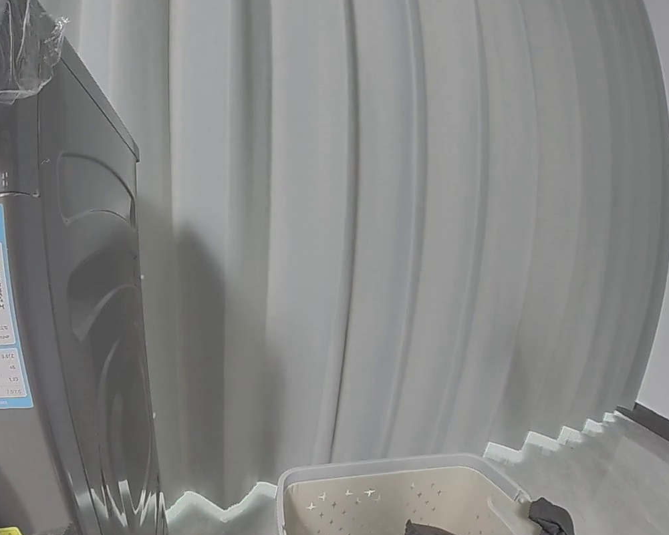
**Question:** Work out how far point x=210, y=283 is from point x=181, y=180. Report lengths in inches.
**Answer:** Roughly 9.0 inches

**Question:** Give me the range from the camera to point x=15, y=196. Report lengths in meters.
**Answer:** Roughly 0.125 meters

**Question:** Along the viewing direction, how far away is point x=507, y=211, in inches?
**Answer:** Roughly 39.7 inches

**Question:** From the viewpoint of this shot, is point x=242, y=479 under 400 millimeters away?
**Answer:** No

